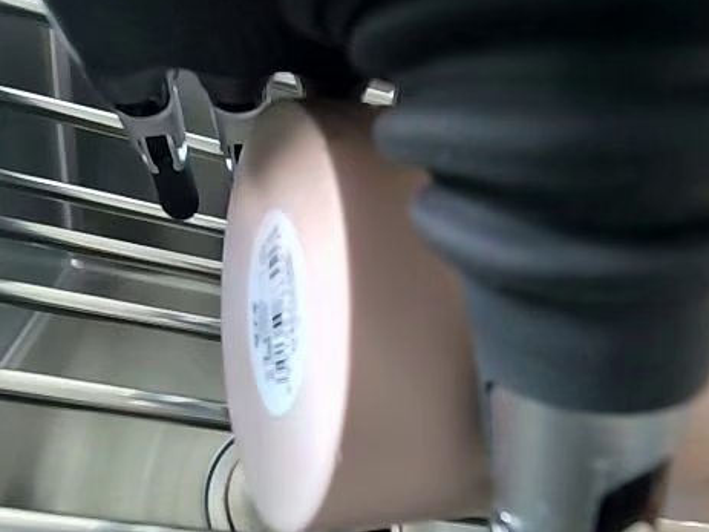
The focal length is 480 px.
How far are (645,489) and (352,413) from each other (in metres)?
0.041

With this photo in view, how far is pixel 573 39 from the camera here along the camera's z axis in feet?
0.152

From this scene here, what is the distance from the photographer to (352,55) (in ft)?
0.213

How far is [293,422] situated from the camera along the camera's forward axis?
0.284 ft

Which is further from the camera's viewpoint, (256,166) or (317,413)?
(256,166)

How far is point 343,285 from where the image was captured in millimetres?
76

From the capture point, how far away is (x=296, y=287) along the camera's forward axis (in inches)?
3.52

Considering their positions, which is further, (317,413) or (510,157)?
(317,413)

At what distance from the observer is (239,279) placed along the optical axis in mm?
121

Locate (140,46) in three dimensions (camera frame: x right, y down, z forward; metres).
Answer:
(-0.038, -0.038, 0.084)

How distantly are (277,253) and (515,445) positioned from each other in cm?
5.8

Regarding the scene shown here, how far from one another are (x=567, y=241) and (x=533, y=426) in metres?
0.026

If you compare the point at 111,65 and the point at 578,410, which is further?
the point at 111,65

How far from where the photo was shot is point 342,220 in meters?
0.079

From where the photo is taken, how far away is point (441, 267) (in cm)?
7.8

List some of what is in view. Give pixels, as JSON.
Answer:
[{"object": "rack bars", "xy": [48, 304]}, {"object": "cup", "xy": [337, 364]}]

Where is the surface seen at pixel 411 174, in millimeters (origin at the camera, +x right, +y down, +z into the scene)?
(9, -15, 83)

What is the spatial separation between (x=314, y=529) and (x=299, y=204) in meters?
0.061
